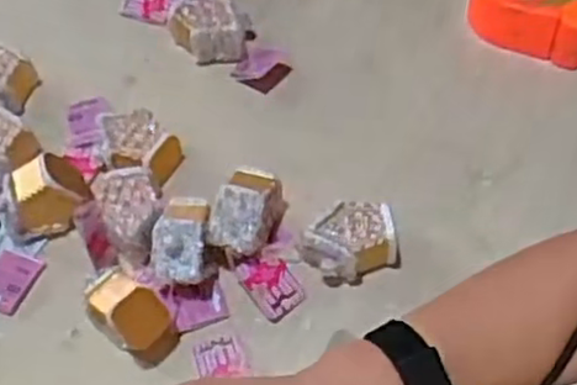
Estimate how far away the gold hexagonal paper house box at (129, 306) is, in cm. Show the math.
Edges: (95, 278), (159, 341)
True size ≈ 7.9 cm
Size in pixels = √((159 − 95)² + (341 − 278)²) = 90 px
Focal length ≈ 810 px
Distance = focal length × true size ÷ size in pixels = 810 × 7.9 ÷ 90 = 71.1 cm
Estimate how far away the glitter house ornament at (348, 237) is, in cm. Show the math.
Edges: (299, 244), (398, 244)
True size ≈ 9.3 cm
Size in pixels = 398 − 299 = 99 px
Distance = focal length × true size ÷ size in pixels = 810 × 9.3 ÷ 99 = 76.1 cm
